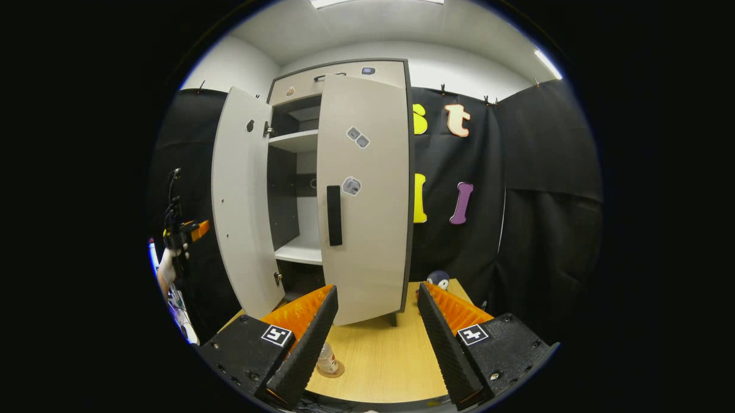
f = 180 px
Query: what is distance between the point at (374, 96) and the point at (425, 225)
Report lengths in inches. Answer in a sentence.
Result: I get 31.8 inches.
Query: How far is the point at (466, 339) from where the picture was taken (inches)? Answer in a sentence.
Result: That's 2.0 inches.
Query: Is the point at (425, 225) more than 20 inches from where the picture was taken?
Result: Yes.
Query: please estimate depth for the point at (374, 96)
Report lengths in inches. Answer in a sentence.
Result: I'd estimate 17.0 inches.
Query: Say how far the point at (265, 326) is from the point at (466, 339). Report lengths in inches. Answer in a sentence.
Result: It comes to 4.1 inches.
